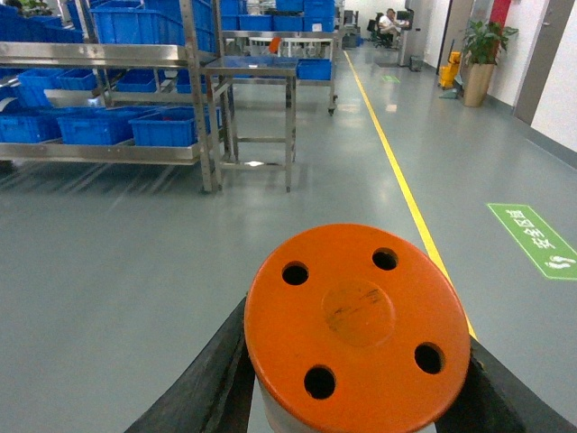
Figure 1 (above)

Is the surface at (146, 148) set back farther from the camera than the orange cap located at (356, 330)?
yep
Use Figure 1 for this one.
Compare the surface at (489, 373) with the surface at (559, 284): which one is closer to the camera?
the surface at (489, 373)
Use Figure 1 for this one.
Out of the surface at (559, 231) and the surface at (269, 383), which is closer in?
the surface at (269, 383)
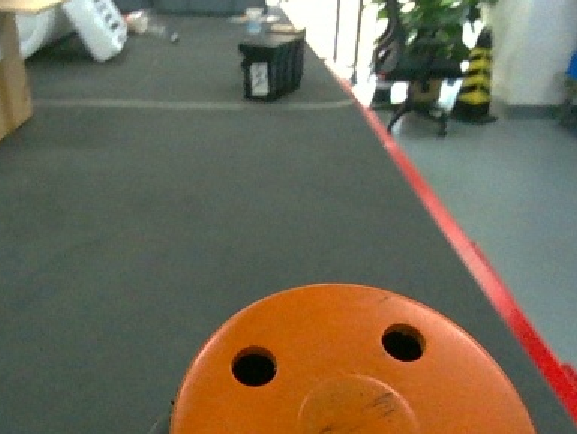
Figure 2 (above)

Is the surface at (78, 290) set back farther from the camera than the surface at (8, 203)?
nope
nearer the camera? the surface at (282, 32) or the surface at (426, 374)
the surface at (426, 374)
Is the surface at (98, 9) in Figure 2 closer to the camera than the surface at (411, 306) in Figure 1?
nope
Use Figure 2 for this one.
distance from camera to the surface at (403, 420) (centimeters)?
6.9 cm
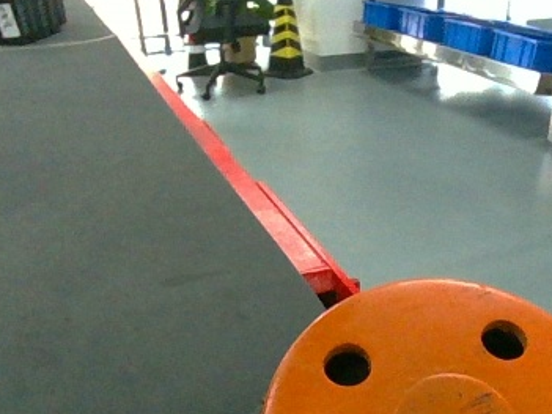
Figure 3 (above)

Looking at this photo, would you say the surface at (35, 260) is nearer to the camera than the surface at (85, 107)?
yep
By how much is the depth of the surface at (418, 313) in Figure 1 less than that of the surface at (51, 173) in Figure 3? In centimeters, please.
73.3 cm
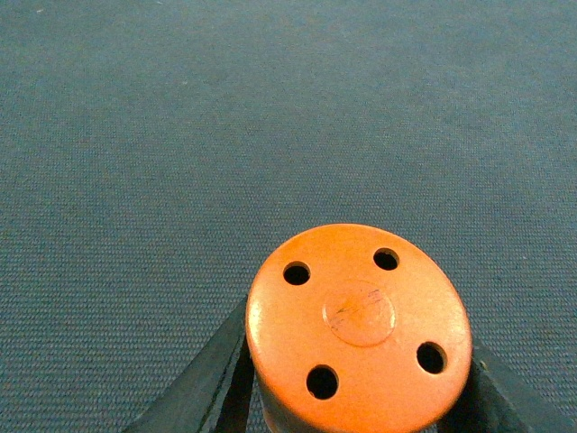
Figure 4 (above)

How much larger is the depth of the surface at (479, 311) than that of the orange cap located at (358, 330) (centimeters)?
8.8 cm
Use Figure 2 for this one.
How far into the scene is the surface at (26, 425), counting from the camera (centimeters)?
48.0 cm
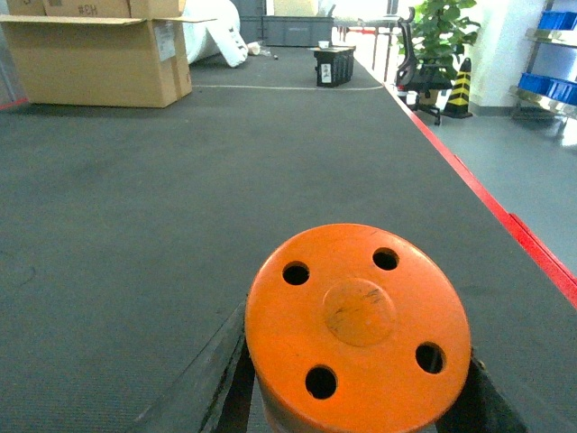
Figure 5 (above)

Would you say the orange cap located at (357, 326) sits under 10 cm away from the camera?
yep
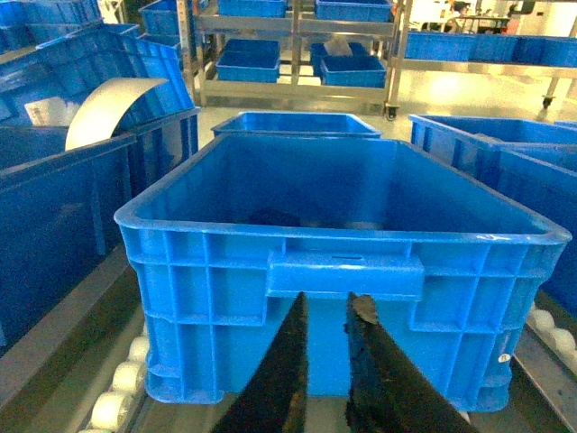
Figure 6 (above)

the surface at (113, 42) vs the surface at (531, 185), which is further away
the surface at (113, 42)
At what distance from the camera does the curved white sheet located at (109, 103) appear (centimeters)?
55.5 cm
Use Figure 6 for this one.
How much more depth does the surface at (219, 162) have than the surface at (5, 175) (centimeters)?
21.9 cm
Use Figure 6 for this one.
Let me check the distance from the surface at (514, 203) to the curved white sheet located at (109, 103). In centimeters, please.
56.0 cm
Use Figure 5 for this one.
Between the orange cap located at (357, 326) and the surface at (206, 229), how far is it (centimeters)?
48.1 cm
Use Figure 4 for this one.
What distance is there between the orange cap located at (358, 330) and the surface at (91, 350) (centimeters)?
11.8 cm
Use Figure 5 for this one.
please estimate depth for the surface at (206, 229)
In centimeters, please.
52.9 cm
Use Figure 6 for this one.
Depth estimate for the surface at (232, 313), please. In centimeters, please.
26.6 cm
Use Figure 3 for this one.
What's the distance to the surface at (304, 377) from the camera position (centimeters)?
7.2 cm
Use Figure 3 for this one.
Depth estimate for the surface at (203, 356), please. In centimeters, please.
45.8 cm
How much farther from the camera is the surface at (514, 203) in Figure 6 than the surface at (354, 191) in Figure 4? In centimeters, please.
11.2 cm
